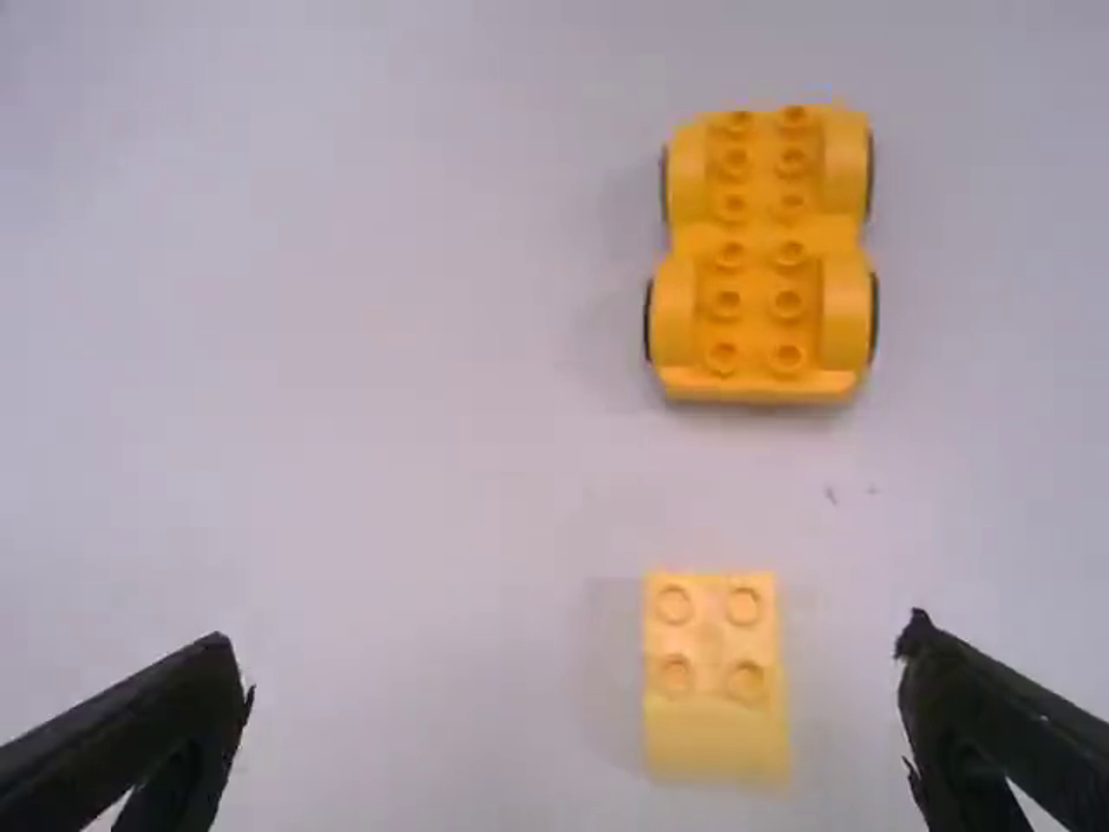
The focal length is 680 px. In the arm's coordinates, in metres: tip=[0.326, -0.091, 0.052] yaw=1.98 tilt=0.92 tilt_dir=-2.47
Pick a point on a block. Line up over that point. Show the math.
Block: pixel (714, 678)
Where the gripper would land: (671, 688)
Gap right in the picture ≈ 0.010 m
Gap up in the picture ≈ 0.002 m
Picture right, in the arm's axes = (cos(yaw), sin(yaw)) = (cos(1.98), sin(1.98)) = (-0.398, 0.917)
Picture up, in the arm's axes = (-sin(yaw), cos(yaw)) = (-0.917, -0.398)
Move = gap right × picture right + gap up × picture up = 0.010 × (-0.398, 0.917) + 0.002 × (-0.917, -0.398) = (-0.006, 0.008) m
New position = tip + move = (0.326, -0.091) + (-0.006, 0.008) = (0.320, -0.083) m
Distance to move = √((-0.006)² + 0.008²) = 0.010 m
Lined up before moving (within 0.02 m)? 0.010 < 0.02, so yes
